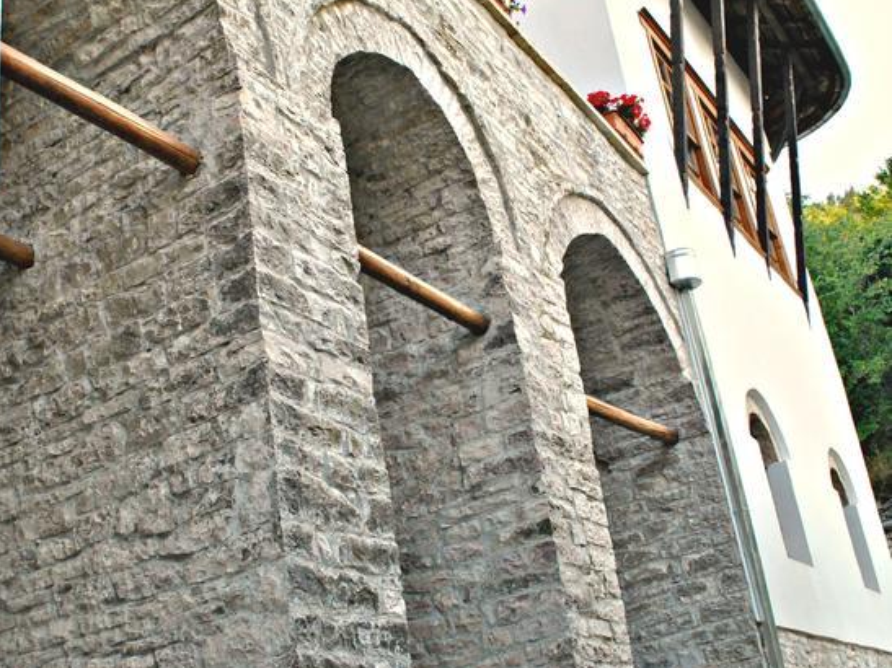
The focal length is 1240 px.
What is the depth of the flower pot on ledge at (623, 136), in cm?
866.4
